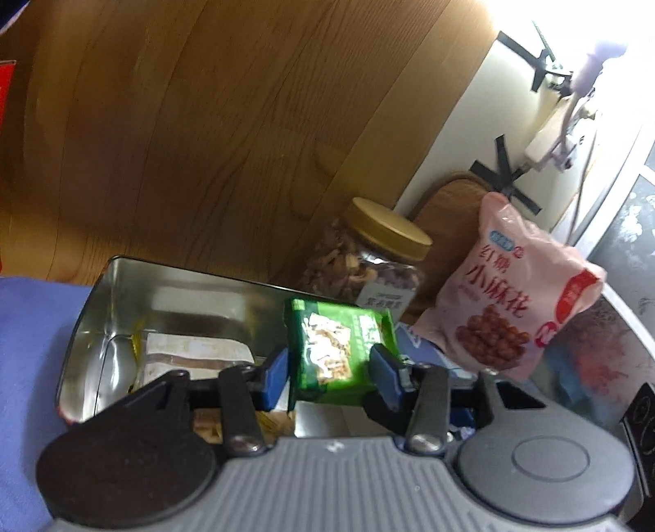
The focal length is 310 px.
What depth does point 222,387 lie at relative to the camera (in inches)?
3.28

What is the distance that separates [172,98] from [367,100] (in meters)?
0.170

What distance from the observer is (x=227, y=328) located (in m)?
0.233

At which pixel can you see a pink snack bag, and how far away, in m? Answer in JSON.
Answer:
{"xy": [508, 295], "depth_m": 0.353}

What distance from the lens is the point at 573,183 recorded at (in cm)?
45.7

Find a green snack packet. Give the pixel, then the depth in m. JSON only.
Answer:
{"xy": [334, 348], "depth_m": 0.147}

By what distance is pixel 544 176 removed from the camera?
1.328 feet

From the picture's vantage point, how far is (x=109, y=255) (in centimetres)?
24.6

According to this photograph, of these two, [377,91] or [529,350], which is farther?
[529,350]

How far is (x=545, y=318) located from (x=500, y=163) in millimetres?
222

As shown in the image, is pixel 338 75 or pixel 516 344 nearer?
pixel 338 75

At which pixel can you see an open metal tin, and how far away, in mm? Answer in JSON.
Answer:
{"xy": [98, 311], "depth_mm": 148}

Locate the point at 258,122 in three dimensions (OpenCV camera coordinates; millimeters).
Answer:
(-64, -134, 228)

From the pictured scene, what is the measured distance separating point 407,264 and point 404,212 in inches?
4.16

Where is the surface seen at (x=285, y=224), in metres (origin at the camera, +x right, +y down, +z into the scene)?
(-0.051, -0.058, 0.313)

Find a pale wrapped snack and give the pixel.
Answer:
(197, 354)

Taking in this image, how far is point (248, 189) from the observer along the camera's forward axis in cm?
27.0

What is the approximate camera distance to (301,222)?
319 millimetres

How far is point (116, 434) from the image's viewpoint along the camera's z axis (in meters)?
0.052

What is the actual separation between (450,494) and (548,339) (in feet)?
1.375

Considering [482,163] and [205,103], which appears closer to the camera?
[205,103]
